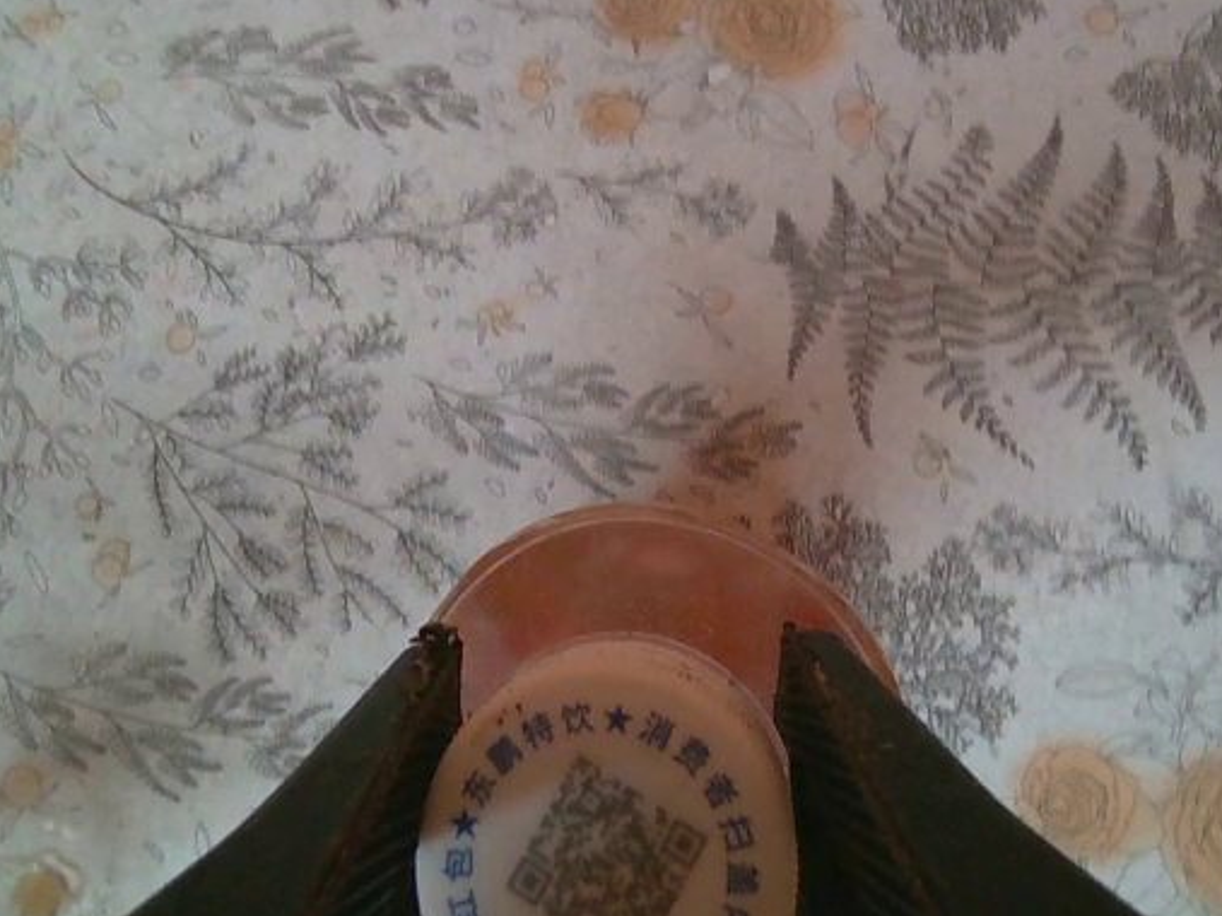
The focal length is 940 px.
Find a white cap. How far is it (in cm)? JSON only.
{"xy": [611, 801], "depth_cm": 7.2}
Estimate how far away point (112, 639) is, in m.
0.26
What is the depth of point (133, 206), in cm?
29.1
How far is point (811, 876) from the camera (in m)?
0.08
